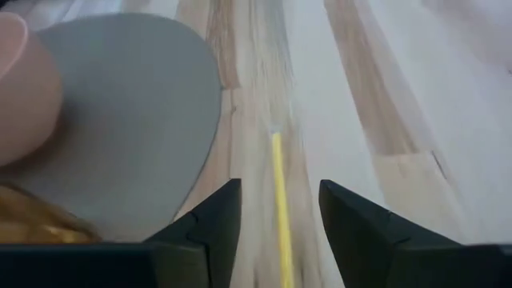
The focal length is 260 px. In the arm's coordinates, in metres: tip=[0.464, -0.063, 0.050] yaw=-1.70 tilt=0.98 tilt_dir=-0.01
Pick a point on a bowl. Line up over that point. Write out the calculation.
Bowl: pixel (30, 87)
Going straight down, the gripper lands at: (293, 230)
Error right in the image ≈ -0.182 m
Error up in the image ≈ 0.096 m
Image right, in the arm's axes = (cos(yaw), sin(yaw)) = (cos(-1.70), sin(-1.70)) = (-0.129, -0.992)
Image up, in the arm's axes = (-sin(yaw), cos(yaw)) = (0.992, -0.129)
Move = error right × image right + error up × image up = -0.182 × (-0.129, -0.992) + 0.096 × (0.992, -0.129) = (0.119, 0.168) m
Goal = tip + move = (0.464, -0.063) + (0.119, 0.168) = (0.583, 0.105) m
Distance to move = √(0.119² + 0.168²) = 0.206 m
Already lined up (within 0.02 m)? 0.206 ≥ 0.02, so no
